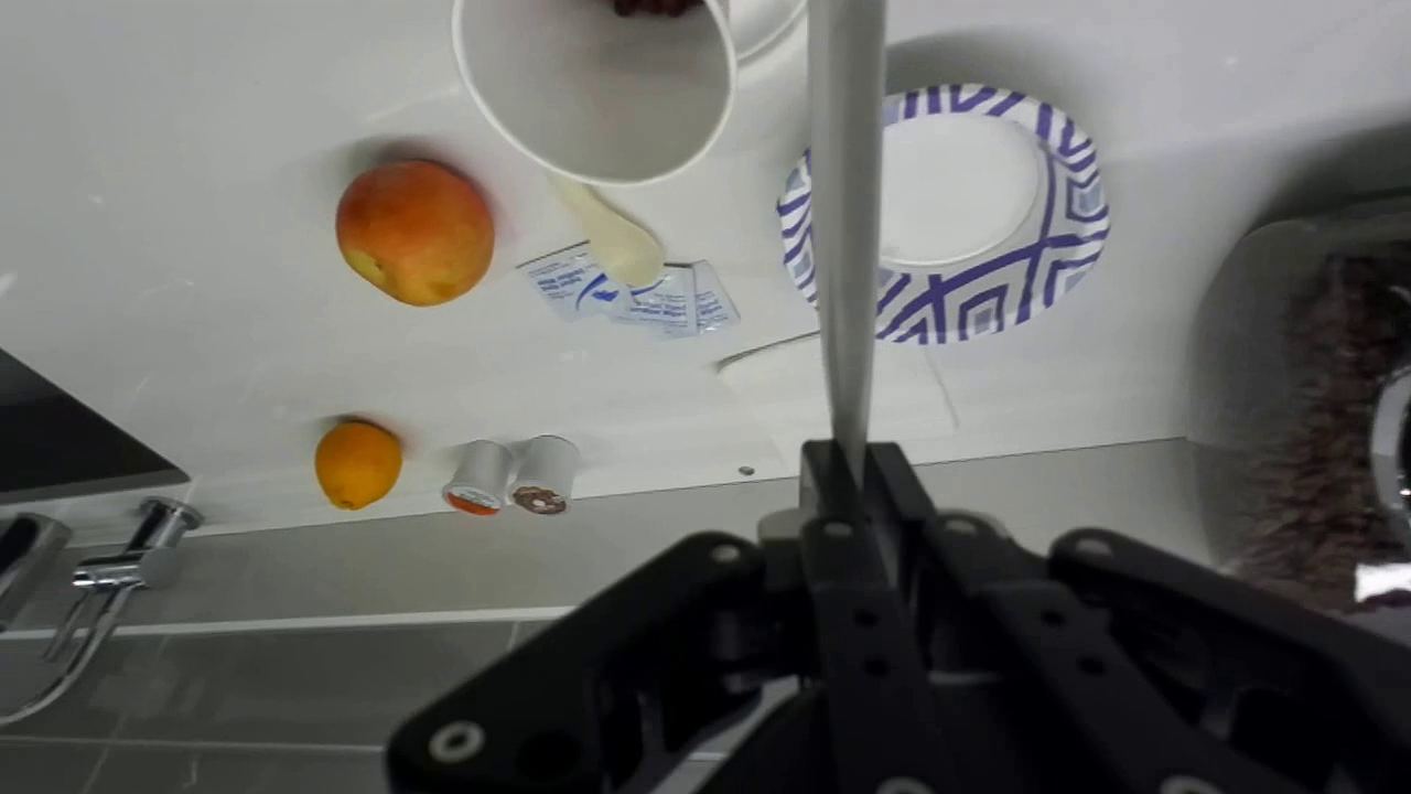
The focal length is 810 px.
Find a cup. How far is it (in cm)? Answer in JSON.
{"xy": [600, 94], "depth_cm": 30.4}
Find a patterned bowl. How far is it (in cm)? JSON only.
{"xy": [1074, 208], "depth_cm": 37.7}
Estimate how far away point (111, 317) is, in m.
0.57
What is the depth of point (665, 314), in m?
0.49
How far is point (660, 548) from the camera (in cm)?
64.4
